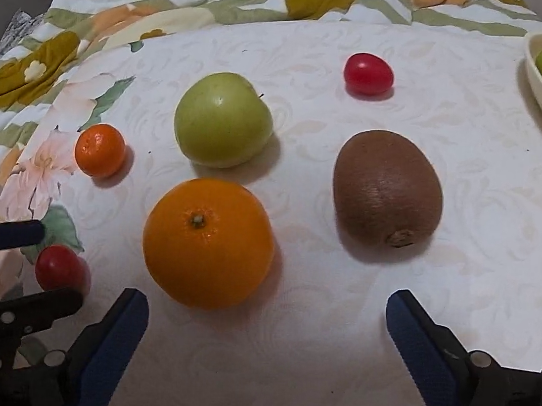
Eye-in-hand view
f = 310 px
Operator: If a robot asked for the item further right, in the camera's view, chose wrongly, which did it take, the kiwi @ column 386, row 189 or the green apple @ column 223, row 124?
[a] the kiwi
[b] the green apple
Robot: [b]
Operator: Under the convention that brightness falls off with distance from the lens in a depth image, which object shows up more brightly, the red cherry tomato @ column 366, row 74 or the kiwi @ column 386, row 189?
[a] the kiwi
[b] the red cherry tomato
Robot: [a]
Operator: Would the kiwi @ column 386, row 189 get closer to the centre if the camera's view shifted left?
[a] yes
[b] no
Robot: [b]
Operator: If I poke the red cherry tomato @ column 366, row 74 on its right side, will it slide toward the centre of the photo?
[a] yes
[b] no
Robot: [a]
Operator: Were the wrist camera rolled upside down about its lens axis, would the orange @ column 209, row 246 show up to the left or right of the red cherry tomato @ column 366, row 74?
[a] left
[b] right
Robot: [b]
